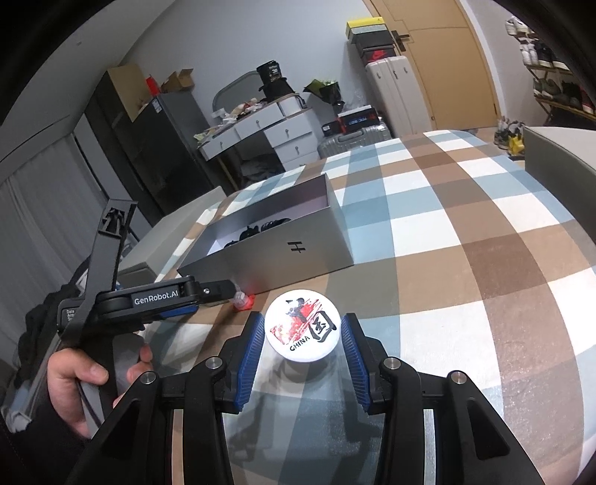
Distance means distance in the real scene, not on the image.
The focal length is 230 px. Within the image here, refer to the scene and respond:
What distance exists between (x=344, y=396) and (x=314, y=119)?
6.149ft

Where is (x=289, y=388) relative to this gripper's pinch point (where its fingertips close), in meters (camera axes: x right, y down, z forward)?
(-0.011, 0.054, 0.013)

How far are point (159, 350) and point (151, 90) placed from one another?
2586mm

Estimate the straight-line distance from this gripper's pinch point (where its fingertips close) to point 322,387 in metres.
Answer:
0.049

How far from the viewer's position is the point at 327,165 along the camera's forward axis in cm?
49.6

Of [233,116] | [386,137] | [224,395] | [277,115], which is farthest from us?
[233,116]

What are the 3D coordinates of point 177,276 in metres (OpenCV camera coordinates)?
(-0.243, 0.033, 0.390)

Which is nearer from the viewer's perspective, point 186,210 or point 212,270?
point 212,270

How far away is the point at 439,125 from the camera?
153.6 centimetres

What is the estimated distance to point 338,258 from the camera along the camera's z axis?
206mm

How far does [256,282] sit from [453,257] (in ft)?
0.618

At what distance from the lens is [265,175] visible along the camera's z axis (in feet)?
6.237

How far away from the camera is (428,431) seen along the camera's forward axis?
0.084 meters

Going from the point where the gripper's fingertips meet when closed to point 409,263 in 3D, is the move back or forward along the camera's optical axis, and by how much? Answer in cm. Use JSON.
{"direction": "forward", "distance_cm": 5.3}

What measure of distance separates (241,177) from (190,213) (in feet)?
5.260

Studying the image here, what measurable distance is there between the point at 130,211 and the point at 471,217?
31.6 cm

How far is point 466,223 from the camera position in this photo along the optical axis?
0.182m

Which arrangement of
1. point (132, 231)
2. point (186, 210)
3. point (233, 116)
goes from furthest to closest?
point (132, 231) > point (233, 116) > point (186, 210)

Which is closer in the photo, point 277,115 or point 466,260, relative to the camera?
point 466,260

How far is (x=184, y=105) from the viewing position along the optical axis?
5.245 ft

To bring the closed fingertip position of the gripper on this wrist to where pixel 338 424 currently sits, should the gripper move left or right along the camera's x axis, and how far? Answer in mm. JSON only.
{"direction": "right", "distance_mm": 19}

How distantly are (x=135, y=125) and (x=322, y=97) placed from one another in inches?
71.32

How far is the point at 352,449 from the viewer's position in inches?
3.69

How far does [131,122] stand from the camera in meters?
1.518

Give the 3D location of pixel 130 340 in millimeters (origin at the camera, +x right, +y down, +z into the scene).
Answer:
(-145, 68, 141)

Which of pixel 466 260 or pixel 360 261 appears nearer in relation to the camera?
pixel 466 260

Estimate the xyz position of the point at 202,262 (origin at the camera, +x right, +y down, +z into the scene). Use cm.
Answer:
(-10.5, 0.3, 22.1)
